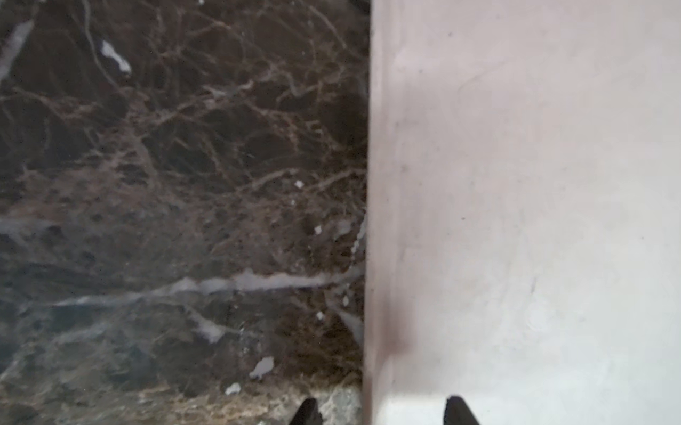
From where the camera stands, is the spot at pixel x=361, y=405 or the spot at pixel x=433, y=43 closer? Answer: In the depth comparison of the spot at pixel x=361, y=405 and the spot at pixel x=433, y=43, the closer one is the spot at pixel x=433, y=43.
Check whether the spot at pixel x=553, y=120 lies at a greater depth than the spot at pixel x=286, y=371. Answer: no
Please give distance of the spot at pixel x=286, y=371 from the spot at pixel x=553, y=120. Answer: The Euclidean distance from the spot at pixel x=286, y=371 to the spot at pixel x=553, y=120 measures 11.1 cm.
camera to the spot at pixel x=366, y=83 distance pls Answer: The camera depth at the spot at pixel x=366, y=83 is 10.5 cm.
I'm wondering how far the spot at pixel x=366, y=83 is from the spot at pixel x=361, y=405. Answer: The spot at pixel x=366, y=83 lies at a distance from the spot at pixel x=361, y=405 of about 9.7 cm.
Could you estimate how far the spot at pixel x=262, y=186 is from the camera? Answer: Relative to the camera, the spot at pixel x=262, y=186 sits at a depth of 11.2 cm.
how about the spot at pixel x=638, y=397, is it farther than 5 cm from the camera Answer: yes
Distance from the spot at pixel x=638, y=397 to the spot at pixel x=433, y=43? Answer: The 3D distance between the spot at pixel x=433, y=43 and the spot at pixel x=638, y=397 comes to 12.6 cm.
